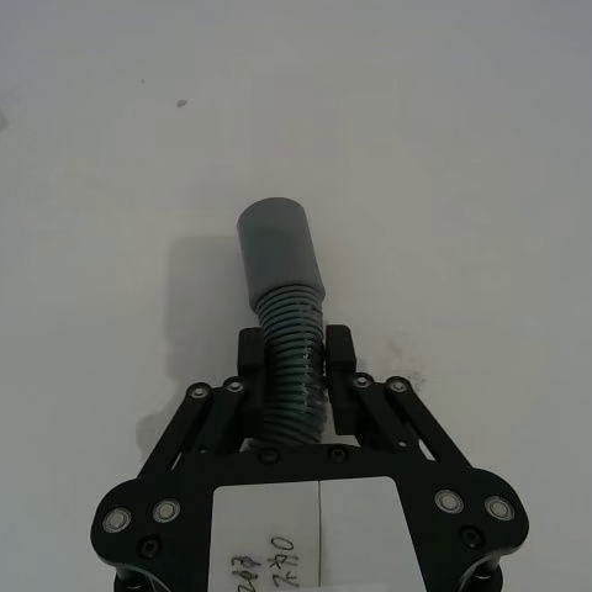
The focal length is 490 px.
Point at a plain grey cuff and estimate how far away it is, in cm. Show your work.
Pixel: (275, 247)
Opposite edges: (242, 257), (312, 243)
Size in the image = √((312 − 242)² + (257 − 243)²) = 71 px
True size ≈ 2.7 cm
Distance from the camera = focal length × true size / size in the image = 490 × 2.7 / 71 = 18.6 cm
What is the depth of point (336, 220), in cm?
20.1
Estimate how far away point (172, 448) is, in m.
0.135
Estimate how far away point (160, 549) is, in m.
0.100
